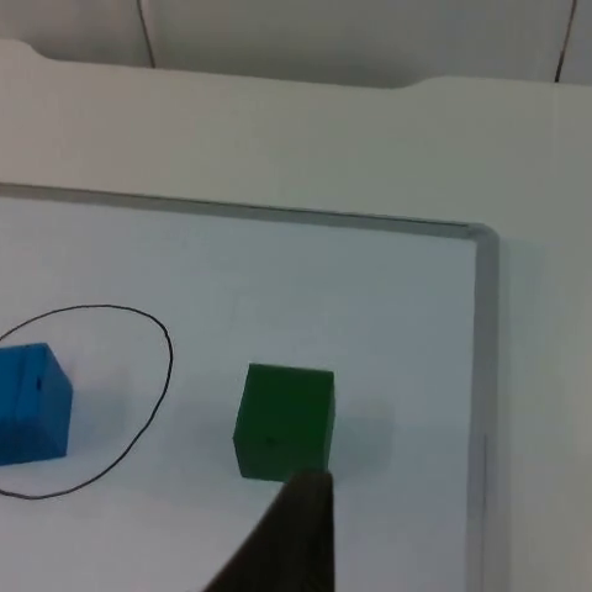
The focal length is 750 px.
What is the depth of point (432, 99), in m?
0.680
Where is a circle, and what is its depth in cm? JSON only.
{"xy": [164, 358], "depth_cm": 49.6}
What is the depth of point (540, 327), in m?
0.516
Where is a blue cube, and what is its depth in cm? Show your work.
Location: (21, 402)
Endpoints: (23, 345), (23, 463)
Size in the image = 463 - 345 = 118 px
Physical size: about 6.9 cm
Distance = focal length * physical size / size in the image = 750 * 6.9 / 118 = 43.9 cm
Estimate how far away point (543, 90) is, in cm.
69.0
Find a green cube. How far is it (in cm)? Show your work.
Location: (284, 421)
Endpoints: (278, 481), (290, 367)
Size in the image = sqrt((290 - 278)^2 + (481 - 367)^2) = 115 px
Physical size: about 6.7 cm
Distance = focal length * physical size / size in the image = 750 * 6.7 / 115 = 43.7 cm
